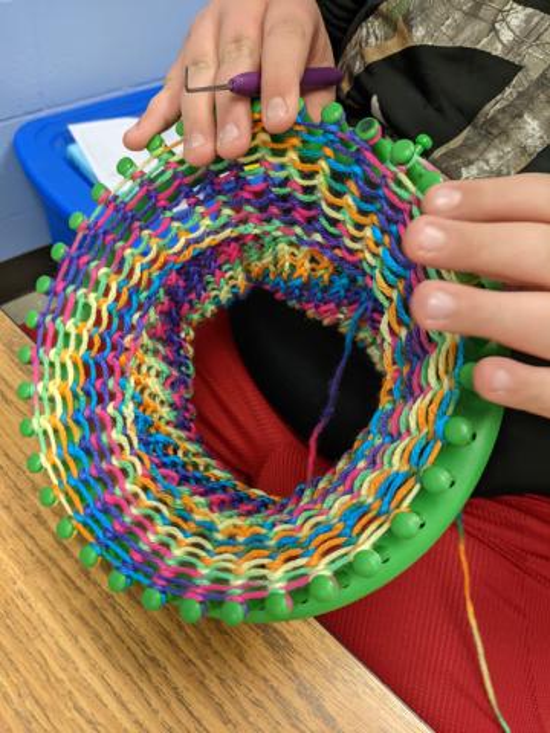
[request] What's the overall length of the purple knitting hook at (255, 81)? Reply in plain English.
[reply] It's 10 centimetres long.
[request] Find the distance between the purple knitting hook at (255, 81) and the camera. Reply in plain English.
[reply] Close to 56 centimetres.
